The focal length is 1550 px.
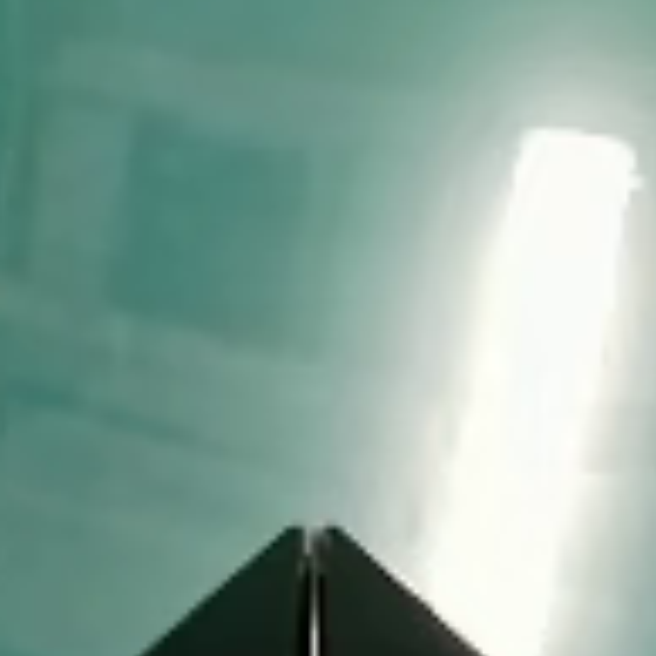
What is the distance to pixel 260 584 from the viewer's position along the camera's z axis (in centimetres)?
15.0

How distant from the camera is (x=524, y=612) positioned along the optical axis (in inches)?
14.45

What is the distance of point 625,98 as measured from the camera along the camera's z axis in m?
0.354

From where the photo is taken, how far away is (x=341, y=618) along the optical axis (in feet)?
0.471
